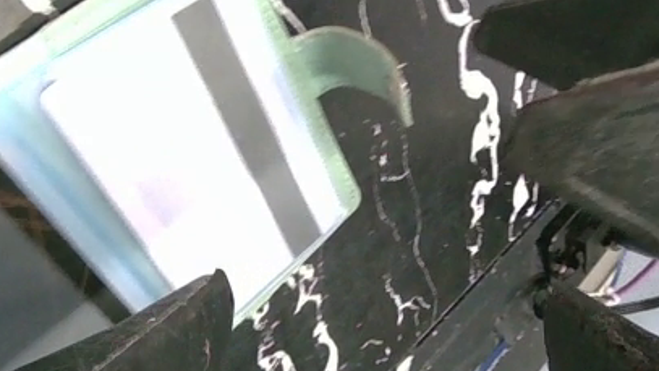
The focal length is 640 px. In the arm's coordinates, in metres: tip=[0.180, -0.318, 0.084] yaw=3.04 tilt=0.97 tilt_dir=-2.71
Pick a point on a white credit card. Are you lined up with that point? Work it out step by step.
White credit card: pixel (178, 109)
Where the gripper would land if it went straight down: (230, 224)
Offset right in the image ≈ -0.011 m
Offset up in the image ≈ 0.036 m
Image right, in the arm's axes = (cos(yaw), sin(yaw)) = (cos(3.04), sin(3.04)) = (-0.995, 0.101)
Image up, in the arm's axes = (-sin(yaw), cos(yaw)) = (-0.101, -0.995)
Move = offset right × image right + offset up × image up = -0.011 × (-0.995, 0.101) + 0.036 × (-0.101, -0.995) = (0.007, -0.037) m
Target = tip + move = (0.180, -0.318) + (0.007, -0.037) = (0.187, -0.355) m
Distance to move = √(0.007² + (-0.037)²) = 0.038 m
Lined up (within 0.02 m)? 0.038 ≥ 0.02, so no
